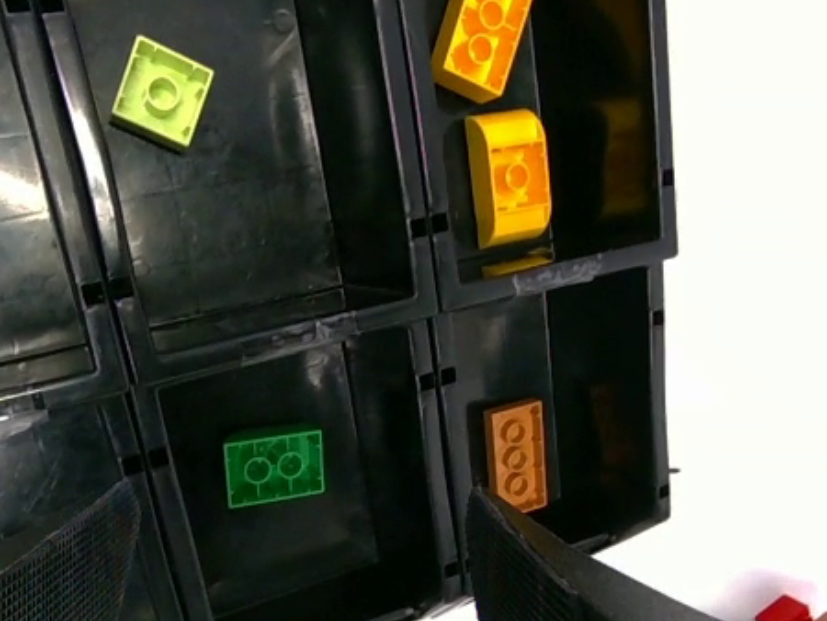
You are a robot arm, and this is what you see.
Splitting the photo down the middle, which half would be safe to throw away if the green block near (274, 469) is needed, left or right?
A) right B) left
A
Does a band rising from the image's bottom edge touch the green block near (274, 469) before it touches the small yellow-green square plastic brick near (164, 92)?
A) no B) yes
B
